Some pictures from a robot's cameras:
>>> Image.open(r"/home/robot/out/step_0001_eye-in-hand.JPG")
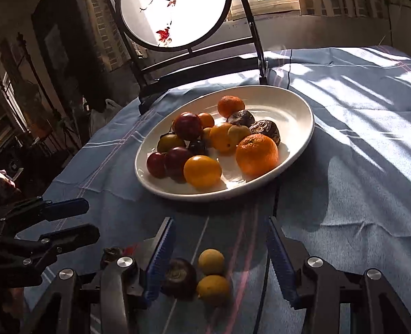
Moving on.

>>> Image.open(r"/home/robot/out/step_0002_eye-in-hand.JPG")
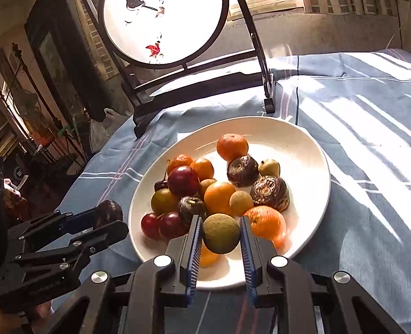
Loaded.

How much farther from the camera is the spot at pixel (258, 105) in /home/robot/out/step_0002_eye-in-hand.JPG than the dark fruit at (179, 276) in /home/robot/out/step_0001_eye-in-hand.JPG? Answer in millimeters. 267 mm.
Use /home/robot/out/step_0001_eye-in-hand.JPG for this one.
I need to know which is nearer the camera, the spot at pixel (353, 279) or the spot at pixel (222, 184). The spot at pixel (353, 279).
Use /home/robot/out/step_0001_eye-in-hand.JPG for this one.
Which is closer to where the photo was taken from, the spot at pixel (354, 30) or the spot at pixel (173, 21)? The spot at pixel (173, 21).
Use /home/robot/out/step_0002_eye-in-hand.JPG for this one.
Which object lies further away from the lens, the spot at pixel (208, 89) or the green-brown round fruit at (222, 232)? The spot at pixel (208, 89).
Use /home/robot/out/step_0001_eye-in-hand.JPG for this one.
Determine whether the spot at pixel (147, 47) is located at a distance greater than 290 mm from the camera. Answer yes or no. Yes.
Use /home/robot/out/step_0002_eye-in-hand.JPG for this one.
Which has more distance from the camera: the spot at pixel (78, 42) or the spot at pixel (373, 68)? The spot at pixel (78, 42).
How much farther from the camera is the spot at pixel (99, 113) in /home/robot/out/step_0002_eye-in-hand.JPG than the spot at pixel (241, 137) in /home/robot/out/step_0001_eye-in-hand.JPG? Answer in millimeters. 1222 mm.
